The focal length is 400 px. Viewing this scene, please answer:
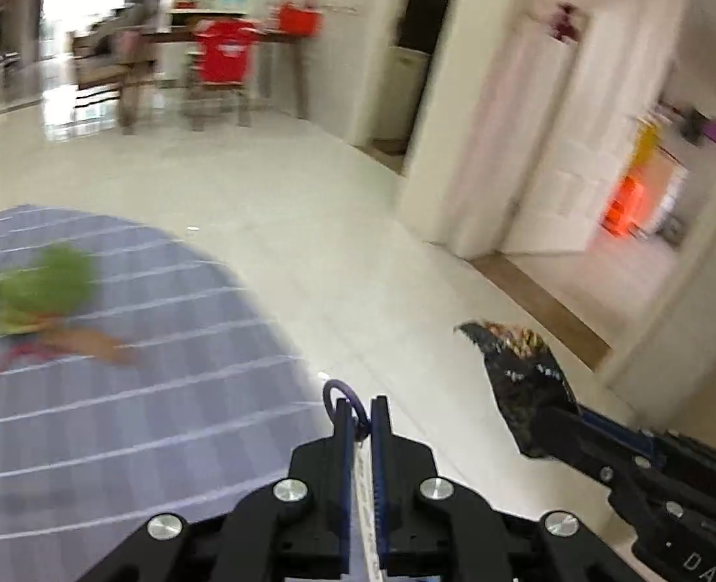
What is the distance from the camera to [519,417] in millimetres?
155

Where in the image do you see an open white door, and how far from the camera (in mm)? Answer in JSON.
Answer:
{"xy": [570, 132], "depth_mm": 1509}

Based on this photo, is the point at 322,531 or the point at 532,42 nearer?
the point at 322,531

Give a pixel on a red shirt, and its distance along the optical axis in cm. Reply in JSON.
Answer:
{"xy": [223, 47], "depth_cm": 208.5}

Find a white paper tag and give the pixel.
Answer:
(367, 519)

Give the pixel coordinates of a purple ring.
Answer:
[338, 395]

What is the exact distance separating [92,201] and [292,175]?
103.9cm

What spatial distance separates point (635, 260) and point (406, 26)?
225.4 centimetres

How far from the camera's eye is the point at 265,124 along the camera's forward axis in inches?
106.93

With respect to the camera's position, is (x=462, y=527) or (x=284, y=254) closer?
(x=462, y=527)

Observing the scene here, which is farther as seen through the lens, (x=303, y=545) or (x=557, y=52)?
(x=557, y=52)

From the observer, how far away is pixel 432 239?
177.8cm

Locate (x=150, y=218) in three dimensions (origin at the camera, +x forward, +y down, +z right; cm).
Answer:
(152.0, -31.3, -86.9)

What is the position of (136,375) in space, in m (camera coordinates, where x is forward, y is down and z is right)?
(0.208, 0.048, -0.130)

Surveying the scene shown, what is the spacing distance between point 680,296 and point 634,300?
105.0 cm

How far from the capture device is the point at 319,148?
2496 millimetres

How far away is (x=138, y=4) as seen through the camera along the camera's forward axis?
311.4 centimetres

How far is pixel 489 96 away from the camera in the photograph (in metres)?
1.338

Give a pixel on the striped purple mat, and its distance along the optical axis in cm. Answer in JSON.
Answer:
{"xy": [59, 460], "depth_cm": 15.1}

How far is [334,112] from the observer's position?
105.26 inches

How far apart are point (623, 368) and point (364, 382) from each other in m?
0.961

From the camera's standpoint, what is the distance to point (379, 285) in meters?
1.467
